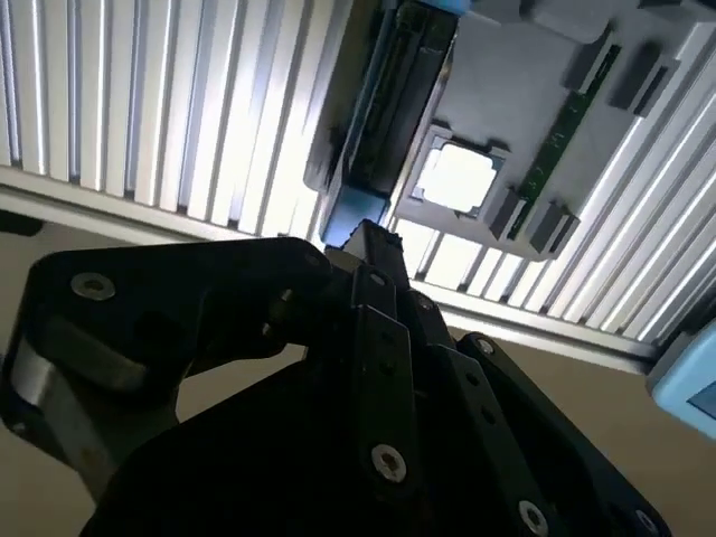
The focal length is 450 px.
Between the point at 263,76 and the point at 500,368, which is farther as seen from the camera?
the point at 263,76

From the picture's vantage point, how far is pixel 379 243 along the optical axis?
5.89 inches

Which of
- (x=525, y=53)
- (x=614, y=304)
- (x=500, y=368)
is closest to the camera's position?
(x=500, y=368)

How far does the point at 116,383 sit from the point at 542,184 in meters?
0.293

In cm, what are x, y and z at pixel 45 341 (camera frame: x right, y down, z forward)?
(-4.7, 1.1, 6.6)

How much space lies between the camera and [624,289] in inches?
14.81

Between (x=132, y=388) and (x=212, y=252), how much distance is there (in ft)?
0.124

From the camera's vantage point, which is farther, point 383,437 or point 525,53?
point 525,53

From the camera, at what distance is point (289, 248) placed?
0.113m

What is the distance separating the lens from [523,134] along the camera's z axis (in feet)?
0.997

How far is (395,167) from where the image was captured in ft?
0.548

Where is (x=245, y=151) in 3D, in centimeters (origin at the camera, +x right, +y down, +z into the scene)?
(-8.0, -8.3, 31.9)

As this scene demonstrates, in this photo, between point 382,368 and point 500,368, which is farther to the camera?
point 500,368

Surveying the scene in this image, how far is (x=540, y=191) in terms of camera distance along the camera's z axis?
29.8 cm

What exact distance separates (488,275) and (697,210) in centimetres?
16.5

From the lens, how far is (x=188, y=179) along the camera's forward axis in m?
0.332

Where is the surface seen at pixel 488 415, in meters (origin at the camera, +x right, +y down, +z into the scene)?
(0.026, 0.029, 0.086)

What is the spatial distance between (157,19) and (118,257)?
0.850 feet

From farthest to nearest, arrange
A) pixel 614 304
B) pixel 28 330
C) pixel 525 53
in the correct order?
1. pixel 614 304
2. pixel 525 53
3. pixel 28 330

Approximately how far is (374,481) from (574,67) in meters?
0.304

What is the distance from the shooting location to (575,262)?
1.192 ft

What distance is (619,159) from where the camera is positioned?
318 millimetres

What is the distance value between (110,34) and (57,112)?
70 mm
